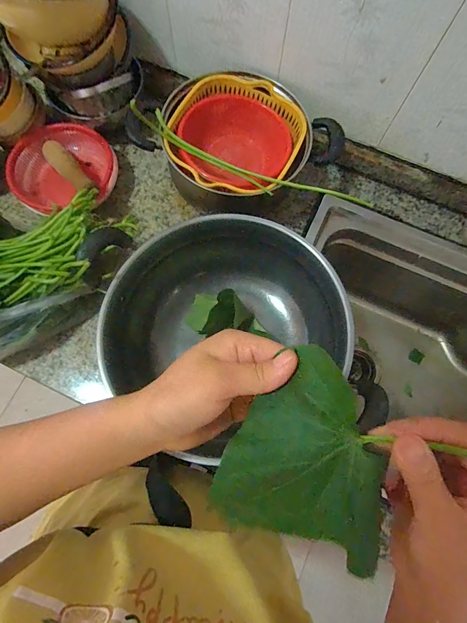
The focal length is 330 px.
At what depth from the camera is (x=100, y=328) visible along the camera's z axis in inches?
17.11

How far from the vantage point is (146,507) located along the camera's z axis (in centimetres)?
36.2

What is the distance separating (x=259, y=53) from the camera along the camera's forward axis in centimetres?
53.3

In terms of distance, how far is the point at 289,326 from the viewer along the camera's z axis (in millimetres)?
529

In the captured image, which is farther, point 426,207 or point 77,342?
point 426,207

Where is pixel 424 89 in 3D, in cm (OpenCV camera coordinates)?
(27.6, -32.0, 47.6)

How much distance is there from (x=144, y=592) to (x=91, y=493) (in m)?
0.216

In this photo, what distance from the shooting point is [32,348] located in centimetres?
53.0

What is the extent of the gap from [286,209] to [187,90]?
252 mm

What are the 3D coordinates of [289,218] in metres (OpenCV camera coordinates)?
(0.104, -0.170, 0.607)

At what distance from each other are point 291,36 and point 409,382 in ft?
2.371

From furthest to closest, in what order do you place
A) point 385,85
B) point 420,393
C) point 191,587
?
point 420,393
point 385,85
point 191,587

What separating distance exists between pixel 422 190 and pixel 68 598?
744mm

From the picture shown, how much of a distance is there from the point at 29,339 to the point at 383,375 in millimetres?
741

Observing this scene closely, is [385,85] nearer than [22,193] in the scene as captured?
Yes

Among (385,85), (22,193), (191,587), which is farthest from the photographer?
(22,193)

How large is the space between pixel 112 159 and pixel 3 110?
176 millimetres

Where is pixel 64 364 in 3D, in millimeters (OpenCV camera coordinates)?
(-277, 87, 540)

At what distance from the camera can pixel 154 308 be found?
51.3cm

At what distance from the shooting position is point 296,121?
548mm

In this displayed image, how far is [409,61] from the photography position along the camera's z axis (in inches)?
17.81

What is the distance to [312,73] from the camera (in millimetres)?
524

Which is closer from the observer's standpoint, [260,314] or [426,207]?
[260,314]
